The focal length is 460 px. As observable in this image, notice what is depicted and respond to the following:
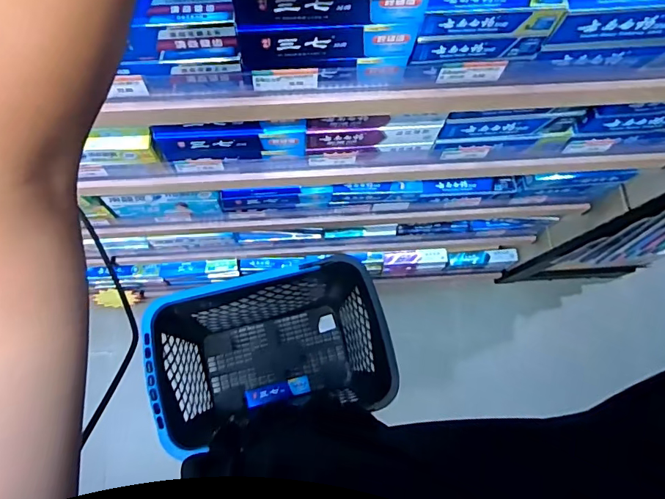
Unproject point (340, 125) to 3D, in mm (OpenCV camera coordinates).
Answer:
(12, -192, 716)

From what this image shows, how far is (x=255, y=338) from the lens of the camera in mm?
1570

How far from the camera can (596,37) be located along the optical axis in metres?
0.56

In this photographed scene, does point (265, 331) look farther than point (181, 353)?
Yes

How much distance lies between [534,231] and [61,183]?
1430mm

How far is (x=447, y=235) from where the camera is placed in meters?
1.37

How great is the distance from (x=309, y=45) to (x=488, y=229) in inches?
38.66

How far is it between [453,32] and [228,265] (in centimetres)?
101.3

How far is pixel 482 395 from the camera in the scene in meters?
1.69

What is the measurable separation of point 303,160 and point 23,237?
64.8cm

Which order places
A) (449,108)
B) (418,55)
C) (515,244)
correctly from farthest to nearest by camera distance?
(515,244) → (449,108) → (418,55)

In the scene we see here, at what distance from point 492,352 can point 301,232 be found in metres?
0.95

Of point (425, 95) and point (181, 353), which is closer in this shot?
point (425, 95)

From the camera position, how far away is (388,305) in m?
1.76

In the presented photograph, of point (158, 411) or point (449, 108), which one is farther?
point (158, 411)

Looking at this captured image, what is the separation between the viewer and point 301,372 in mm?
1570

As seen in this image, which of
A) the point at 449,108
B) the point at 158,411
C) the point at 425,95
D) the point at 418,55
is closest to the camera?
the point at 418,55

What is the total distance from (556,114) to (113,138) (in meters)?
0.71

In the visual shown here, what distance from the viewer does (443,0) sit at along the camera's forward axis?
504 mm

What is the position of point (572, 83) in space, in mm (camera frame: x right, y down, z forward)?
(323, -224, 643)

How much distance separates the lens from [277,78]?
565 millimetres

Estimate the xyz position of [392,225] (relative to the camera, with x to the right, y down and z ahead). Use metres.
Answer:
(0.167, -0.067, 1.305)

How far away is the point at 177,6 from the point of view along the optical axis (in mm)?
481
